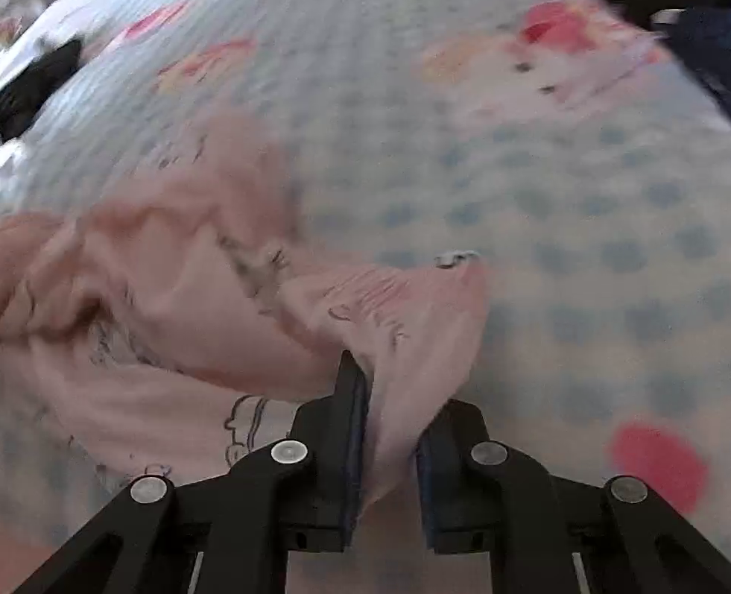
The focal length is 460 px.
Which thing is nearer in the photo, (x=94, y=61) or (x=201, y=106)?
(x=201, y=106)

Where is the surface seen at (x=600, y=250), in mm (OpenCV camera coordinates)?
(89, -16, 159)

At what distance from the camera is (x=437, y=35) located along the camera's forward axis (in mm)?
319

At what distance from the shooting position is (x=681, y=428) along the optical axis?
0.113 meters

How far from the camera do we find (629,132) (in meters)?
0.199

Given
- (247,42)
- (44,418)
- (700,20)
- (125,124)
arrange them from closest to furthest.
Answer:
(44,418) → (700,20) → (125,124) → (247,42)

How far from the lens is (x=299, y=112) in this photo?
0.896 ft

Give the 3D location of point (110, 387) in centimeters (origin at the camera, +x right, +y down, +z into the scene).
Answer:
(-8.2, 3.1, 13.0)

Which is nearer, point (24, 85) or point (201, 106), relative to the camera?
point (201, 106)

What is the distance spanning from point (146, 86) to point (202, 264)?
370 millimetres

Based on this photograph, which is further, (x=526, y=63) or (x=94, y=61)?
(x=94, y=61)

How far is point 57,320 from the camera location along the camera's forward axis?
145 millimetres

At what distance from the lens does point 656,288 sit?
142 millimetres

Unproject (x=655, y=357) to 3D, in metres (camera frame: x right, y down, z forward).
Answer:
(0.094, 0.022, 0.128)

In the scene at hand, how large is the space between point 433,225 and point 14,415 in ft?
0.709

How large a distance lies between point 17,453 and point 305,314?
16.2 centimetres

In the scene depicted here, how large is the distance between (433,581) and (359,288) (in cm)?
8.8

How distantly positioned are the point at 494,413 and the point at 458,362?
0.145 feet

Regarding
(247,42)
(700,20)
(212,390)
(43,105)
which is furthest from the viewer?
(43,105)

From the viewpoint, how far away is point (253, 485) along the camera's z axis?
69mm

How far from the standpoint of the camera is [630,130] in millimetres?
200

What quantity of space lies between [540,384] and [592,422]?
0.83 inches

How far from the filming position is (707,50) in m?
0.220
